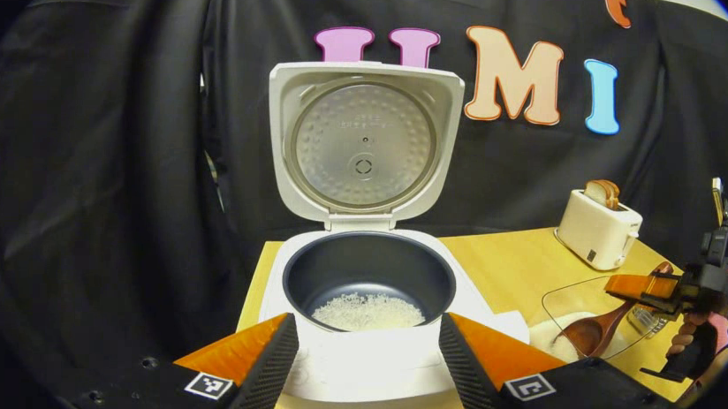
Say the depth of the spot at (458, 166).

72.0 centimetres

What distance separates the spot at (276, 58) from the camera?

56.3 centimetres

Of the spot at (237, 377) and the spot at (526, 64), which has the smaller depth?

The spot at (237, 377)

